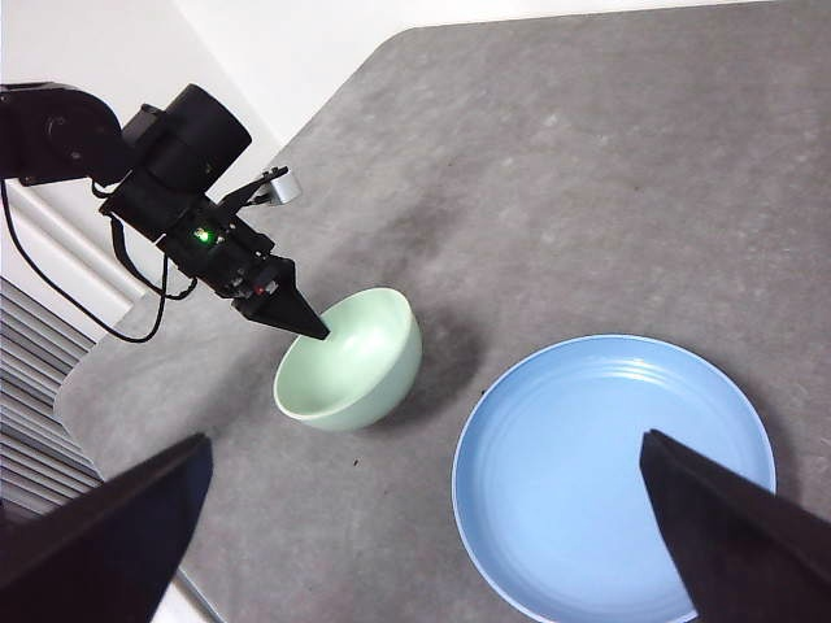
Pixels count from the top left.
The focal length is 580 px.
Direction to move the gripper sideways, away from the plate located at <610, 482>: left.
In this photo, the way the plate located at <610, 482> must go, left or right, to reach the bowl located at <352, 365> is left.
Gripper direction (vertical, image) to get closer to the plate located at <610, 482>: down.
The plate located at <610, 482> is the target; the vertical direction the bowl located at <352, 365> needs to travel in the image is down.
